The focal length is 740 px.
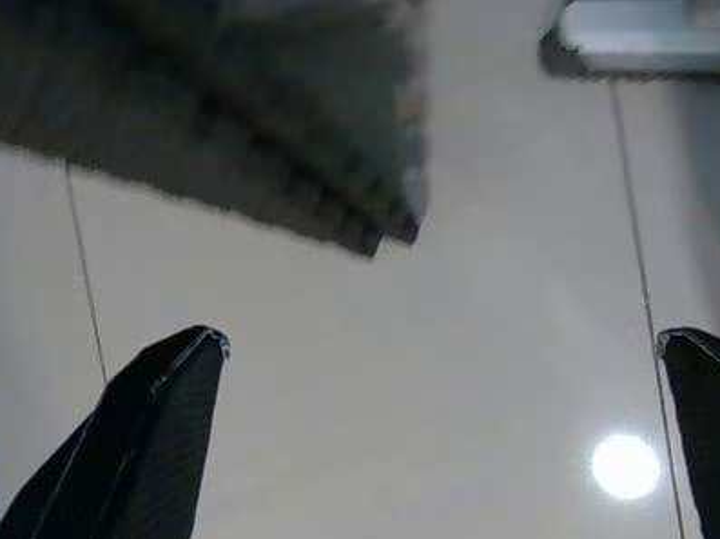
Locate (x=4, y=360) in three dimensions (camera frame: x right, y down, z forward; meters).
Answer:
(-0.450, 0.115, 0.953)

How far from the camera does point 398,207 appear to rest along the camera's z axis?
0.645 metres

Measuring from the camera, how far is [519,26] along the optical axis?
2.201ft

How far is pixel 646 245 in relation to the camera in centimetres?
64.7

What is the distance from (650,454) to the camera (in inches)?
26.21

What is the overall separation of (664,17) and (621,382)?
314 mm

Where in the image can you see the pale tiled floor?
(410, 443)

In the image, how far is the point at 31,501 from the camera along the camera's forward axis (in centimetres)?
7.4

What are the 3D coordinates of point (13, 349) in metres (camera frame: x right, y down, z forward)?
(-0.436, 0.101, 0.948)

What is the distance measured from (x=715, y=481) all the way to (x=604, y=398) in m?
0.600

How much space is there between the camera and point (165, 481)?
87 mm

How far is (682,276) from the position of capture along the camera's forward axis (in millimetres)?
640

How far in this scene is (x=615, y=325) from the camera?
2.191 ft

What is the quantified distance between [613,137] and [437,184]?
170mm

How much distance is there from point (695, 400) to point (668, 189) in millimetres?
583
